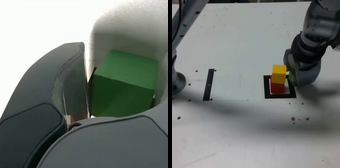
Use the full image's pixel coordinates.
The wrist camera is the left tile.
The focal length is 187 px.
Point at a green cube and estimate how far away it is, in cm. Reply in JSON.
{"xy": [124, 82], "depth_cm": 11.4}
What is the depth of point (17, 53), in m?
0.206
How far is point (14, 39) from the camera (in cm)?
19.8
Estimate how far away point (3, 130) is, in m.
0.067
